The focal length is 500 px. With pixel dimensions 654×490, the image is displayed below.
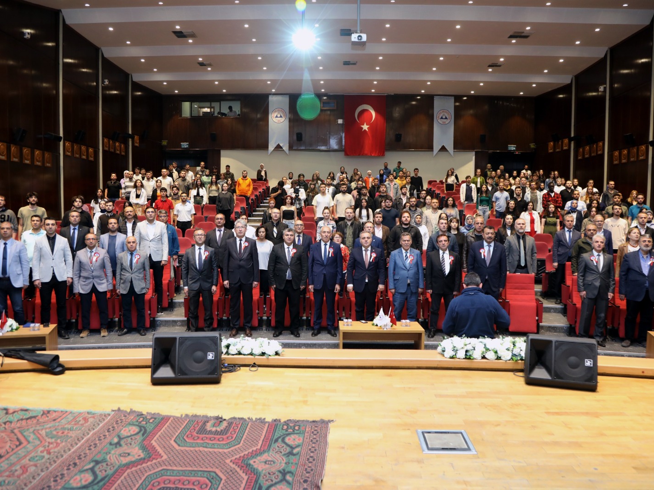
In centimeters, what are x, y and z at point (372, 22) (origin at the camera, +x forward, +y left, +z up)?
(1174, -106, 521)

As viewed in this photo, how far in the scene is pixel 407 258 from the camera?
20.5 ft

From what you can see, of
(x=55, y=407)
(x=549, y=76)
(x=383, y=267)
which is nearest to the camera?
(x=55, y=407)

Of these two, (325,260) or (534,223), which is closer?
(325,260)

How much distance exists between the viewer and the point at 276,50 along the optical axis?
541 inches

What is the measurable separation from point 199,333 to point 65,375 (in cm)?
112

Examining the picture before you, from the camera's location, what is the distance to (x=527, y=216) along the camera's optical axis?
29.5 feet

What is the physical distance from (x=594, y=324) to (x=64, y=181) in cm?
1150

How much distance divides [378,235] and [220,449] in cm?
506

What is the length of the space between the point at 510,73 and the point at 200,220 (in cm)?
1111

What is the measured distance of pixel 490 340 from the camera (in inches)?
166

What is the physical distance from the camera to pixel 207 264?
6.34 metres

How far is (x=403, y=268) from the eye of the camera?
623 centimetres

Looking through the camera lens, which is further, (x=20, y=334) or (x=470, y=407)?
(x=20, y=334)

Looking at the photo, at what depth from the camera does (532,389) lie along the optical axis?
3.66 meters

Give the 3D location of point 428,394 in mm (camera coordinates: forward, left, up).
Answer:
(3568, -723, -1061)

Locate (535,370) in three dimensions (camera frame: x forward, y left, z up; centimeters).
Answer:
(377, -157, -94)

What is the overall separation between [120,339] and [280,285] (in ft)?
6.81

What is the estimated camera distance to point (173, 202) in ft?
36.2

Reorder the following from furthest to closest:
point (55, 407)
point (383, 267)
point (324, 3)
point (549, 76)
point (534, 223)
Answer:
point (549, 76), point (324, 3), point (534, 223), point (383, 267), point (55, 407)

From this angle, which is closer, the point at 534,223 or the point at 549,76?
the point at 534,223

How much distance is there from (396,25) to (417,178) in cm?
406

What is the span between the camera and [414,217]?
8324mm
